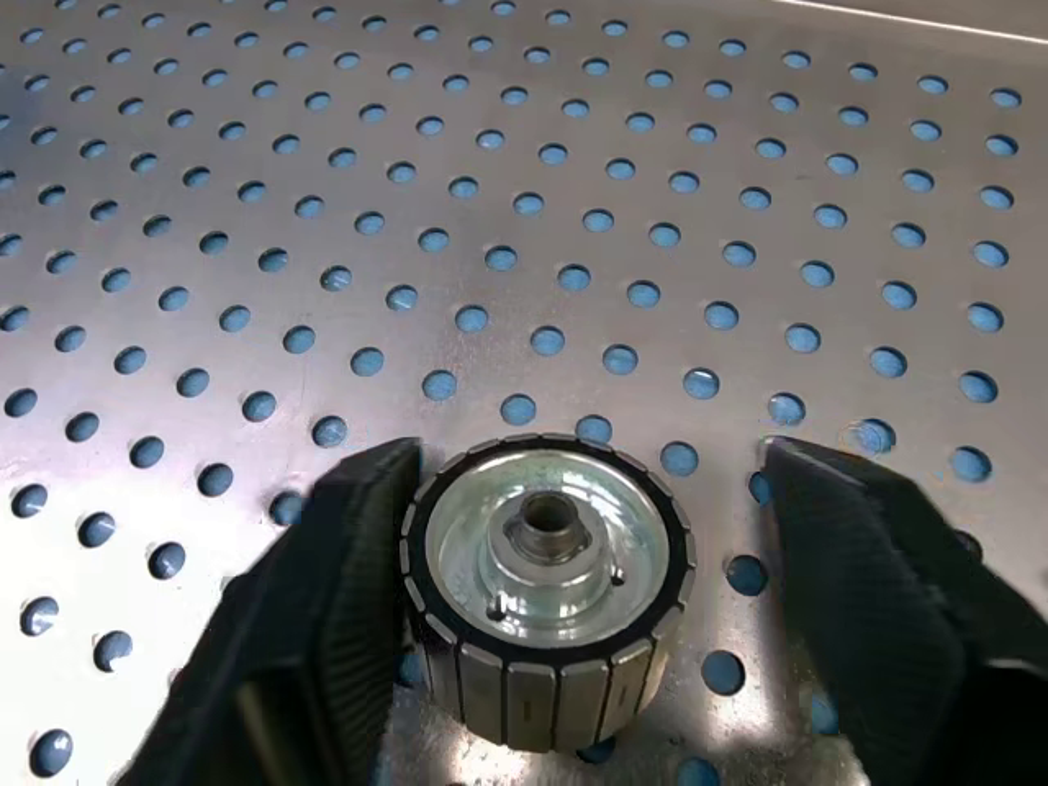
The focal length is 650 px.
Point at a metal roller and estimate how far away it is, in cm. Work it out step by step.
Position in the image: (547, 549)
Edge pixels: (490, 739), (583, 440)
Span in the image = √((583 - 490)² + (739 - 440)²) = 313 px
Real span ≈ 4.2 cm
Depth = focal length × real span / span in the image = 650 × 4.2 / 313 = 8.7 cm
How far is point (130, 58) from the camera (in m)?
0.177
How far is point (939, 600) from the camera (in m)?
0.061
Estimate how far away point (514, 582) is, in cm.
8.2
